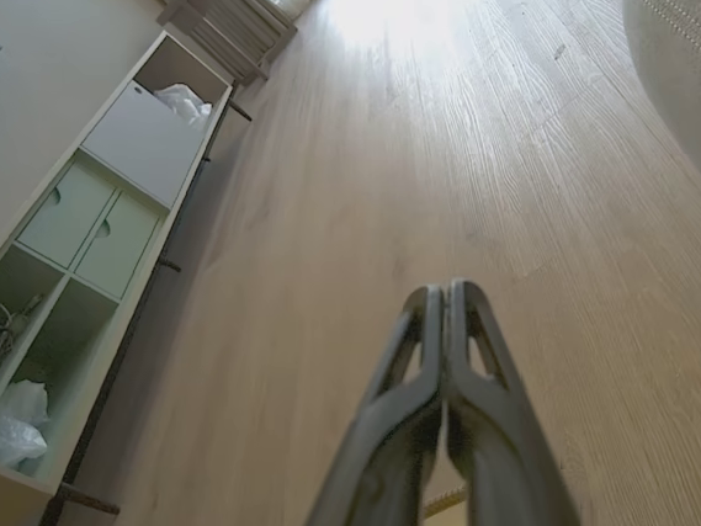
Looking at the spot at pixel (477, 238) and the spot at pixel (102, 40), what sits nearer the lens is the spot at pixel (477, 238).
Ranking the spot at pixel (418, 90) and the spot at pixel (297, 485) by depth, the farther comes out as the spot at pixel (418, 90).
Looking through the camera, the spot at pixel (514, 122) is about 102.0 centimeters away.
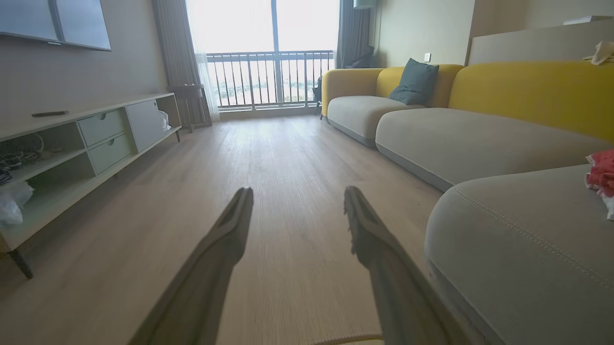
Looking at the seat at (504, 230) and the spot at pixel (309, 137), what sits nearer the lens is the seat at (504, 230).
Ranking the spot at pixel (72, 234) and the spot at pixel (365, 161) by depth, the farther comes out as the spot at pixel (365, 161).
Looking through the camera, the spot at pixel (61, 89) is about 127.8 centimeters away.
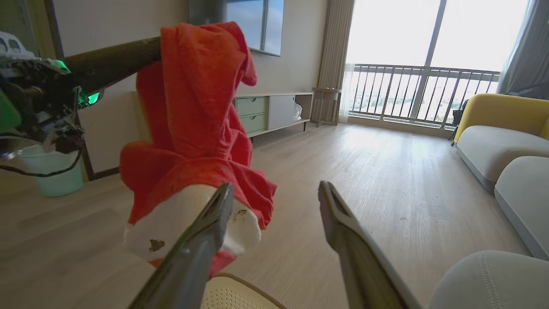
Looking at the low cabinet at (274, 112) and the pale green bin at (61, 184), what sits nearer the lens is the pale green bin.
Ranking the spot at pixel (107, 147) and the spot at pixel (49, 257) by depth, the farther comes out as the spot at pixel (107, 147).
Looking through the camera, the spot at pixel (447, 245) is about 86.0 centimeters away.
